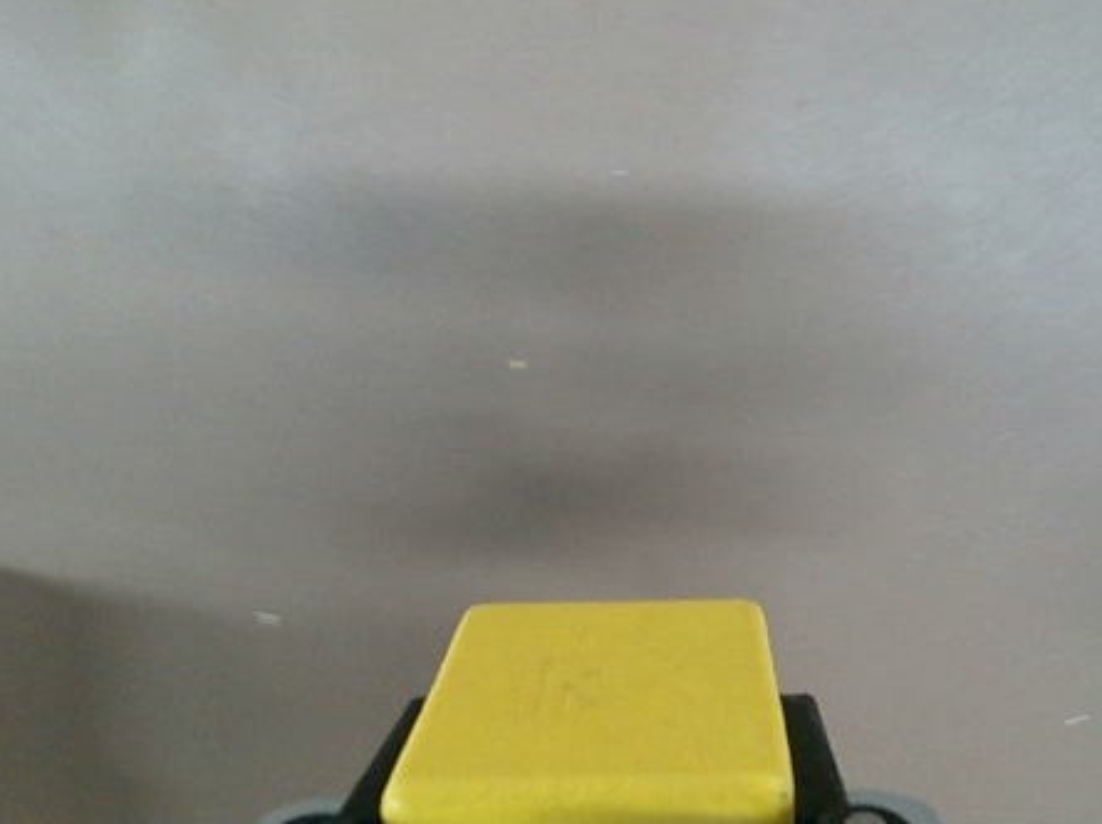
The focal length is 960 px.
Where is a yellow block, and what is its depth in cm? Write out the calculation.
Location: (588, 802)
Endpoints: (387, 791), (791, 791)
Apparent span = 791 - 387 = 404 px
Actual span: about 4.7 cm
Distance from the camera = focal length * actual span / apparent span = 960 * 4.7 / 404 = 11.2 cm
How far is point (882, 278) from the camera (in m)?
0.321
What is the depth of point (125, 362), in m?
0.374
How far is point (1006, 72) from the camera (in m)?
0.302
